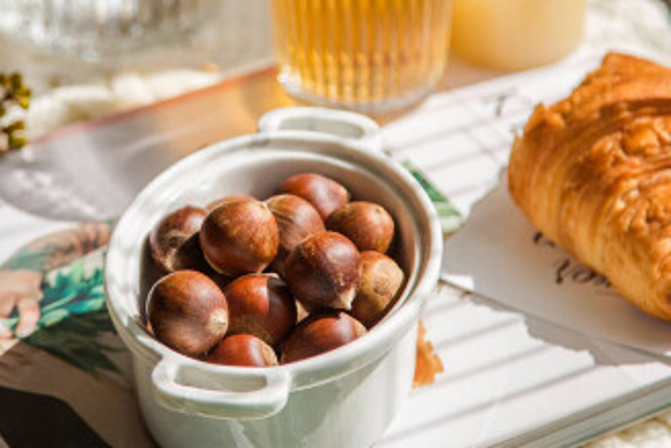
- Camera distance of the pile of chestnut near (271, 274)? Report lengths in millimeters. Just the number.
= 619
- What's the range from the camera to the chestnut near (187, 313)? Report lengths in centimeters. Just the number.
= 59.5
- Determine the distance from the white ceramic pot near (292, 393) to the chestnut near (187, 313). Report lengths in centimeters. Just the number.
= 3.9
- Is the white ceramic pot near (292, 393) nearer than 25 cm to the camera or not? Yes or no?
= No
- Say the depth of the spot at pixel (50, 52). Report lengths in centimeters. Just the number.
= 81.5
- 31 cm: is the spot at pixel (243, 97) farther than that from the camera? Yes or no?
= Yes
